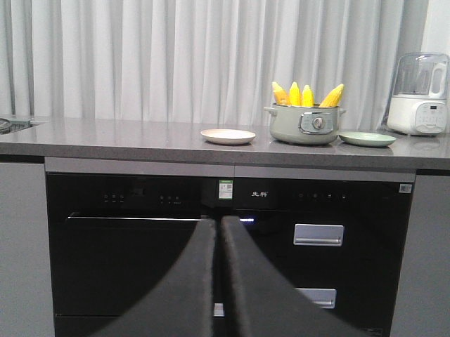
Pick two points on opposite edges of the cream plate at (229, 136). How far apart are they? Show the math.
Physical size ≈ 17.2 cm
Edges: (203, 136), (254, 136)
Apparent size = 254 - 203 = 51 px
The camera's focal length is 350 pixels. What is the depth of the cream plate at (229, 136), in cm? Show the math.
Depth = focal length × physical size / apparent size = 350 × 17.2 / 51 = 118.0 cm
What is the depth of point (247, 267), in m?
0.084
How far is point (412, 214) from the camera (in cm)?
114.5
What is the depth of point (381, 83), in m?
1.671
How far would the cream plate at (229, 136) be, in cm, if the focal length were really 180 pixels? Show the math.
Depth = focal length × physical size / apparent size = 180 × 17.2 / 51 = 60.7 cm
